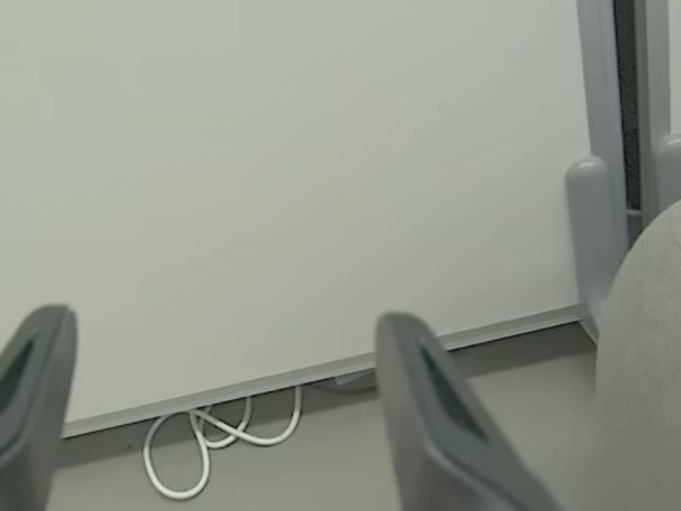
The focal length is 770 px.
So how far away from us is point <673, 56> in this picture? Around 72.2cm
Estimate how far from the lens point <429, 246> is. Around 78.8cm
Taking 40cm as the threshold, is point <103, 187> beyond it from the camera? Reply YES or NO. YES
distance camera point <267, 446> Around 86.0cm
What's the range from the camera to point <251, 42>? Around 67.4cm
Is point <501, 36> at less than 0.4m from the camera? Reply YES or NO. NO
